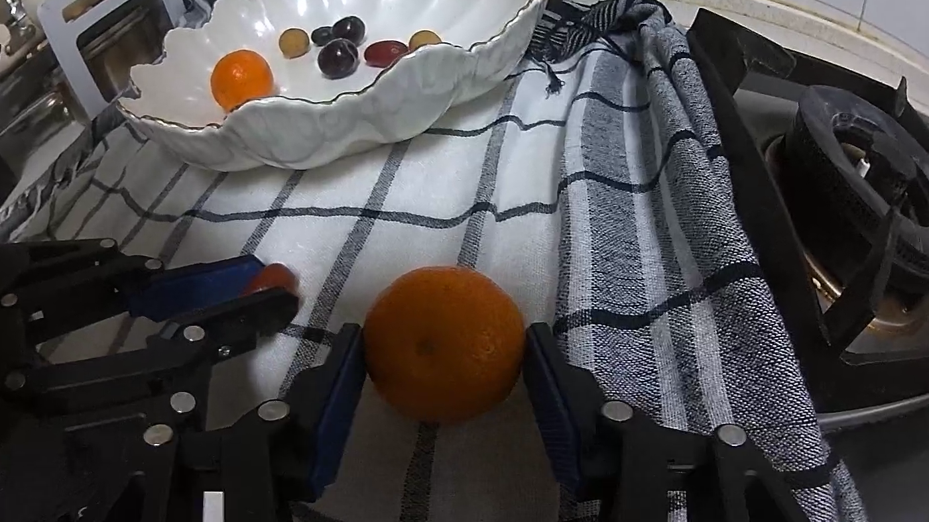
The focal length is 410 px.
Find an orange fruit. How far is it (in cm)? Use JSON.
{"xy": [443, 333], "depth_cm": 10.0}
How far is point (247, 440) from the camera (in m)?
0.063
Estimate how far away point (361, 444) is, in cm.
11.6
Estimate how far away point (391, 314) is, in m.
0.107
